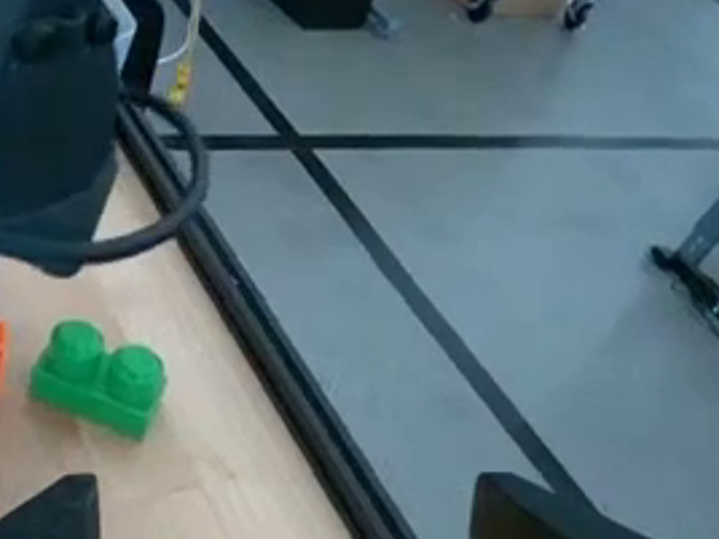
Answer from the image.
Relative to the camera, is the spot at (x=642, y=36) nearer than the spot at (x=304, y=36)? Answer: No
Tell me how much more distant the spot at (x=562, y=317) is than the spot at (x=108, y=333). (in meters) Leave out the unit. Answer: 1.8
how far is it the spot at (x=304, y=36) to the spot at (x=344, y=301)
(in meters) Leave out the unit. Answer: 1.3
